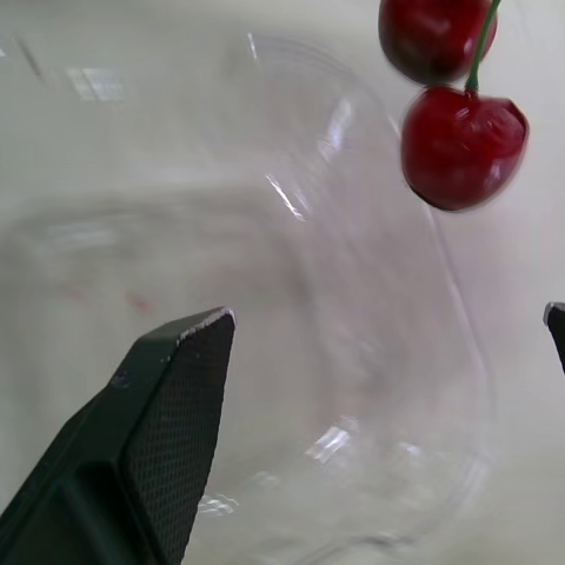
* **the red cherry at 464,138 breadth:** 2.8 centimetres.
